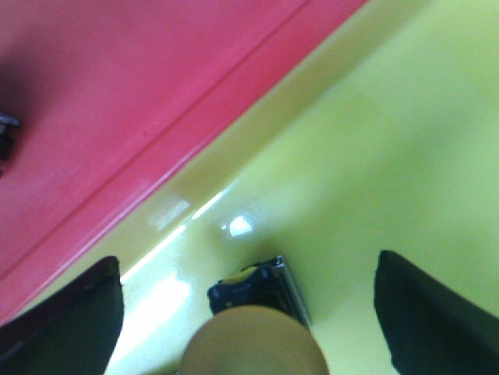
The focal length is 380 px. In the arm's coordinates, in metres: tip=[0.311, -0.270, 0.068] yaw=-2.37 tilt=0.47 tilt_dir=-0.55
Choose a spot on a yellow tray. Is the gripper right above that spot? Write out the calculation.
Yellow tray: at (368, 154)
Spot straight below the gripper: (256, 284)
Error right in the picture ≈ 0.043 m
Error up in the picture ≈ 0.046 m
Picture right, in the arm's axes = (cos(yaw), sin(yaw)) = (cos(-2.37), sin(-2.37)) = (-0.717, -0.697)
Picture up, in the arm's axes = (-sin(yaw), cos(yaw)) = (0.697, -0.717)
Move = error right * picture right + error up * picture up = 0.043 * (-0.717, -0.697) + 0.046 * (0.697, -0.717) = (0.001, -0.063) m
New position = tip + move = (0.311, -0.270) + (0.001, -0.063) = (0.312, -0.333) m
Length of the move = sqrt(0.001^2 + (-0.063)^2) = 0.063 m
Lined up (within 0.02 m)? 0.063 >= 0.02, so no
